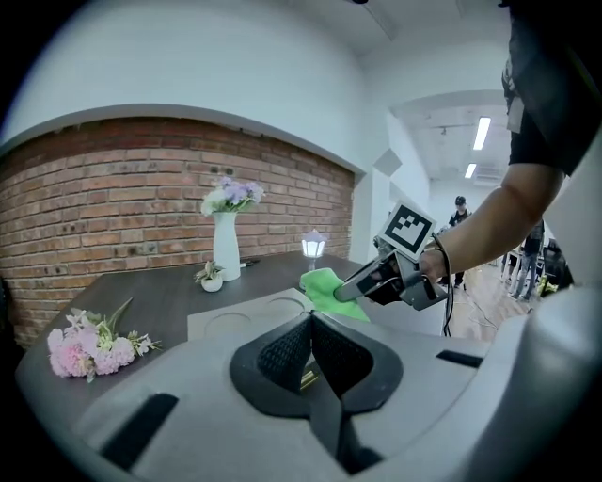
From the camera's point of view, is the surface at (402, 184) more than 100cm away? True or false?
true
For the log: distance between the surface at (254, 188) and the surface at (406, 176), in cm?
About 240.9cm.
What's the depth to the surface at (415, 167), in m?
Close to 2.238m.
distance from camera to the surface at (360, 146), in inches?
40.9in or so.
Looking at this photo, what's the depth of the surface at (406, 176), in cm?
Maybe 185.2cm.
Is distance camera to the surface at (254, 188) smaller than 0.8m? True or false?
true
